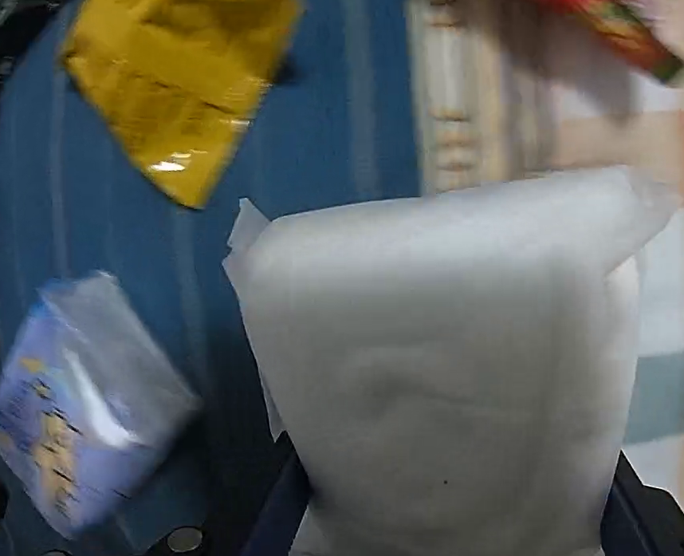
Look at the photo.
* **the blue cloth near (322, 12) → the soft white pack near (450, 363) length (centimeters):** 15
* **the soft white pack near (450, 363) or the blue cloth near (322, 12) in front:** soft white pack
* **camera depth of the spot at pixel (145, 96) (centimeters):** 18
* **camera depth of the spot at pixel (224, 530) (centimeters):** 8
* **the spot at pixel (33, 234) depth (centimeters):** 24
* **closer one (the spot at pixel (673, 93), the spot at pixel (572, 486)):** spot at pixel (572, 486)
